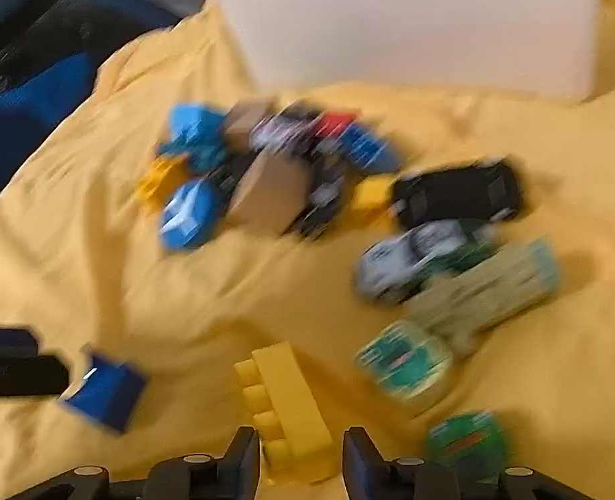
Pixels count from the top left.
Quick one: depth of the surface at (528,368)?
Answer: around 6 in
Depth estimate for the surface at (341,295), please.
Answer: around 8 in
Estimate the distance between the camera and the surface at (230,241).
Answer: around 10 in
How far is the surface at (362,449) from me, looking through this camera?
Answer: around 4 in
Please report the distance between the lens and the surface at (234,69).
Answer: around 15 in
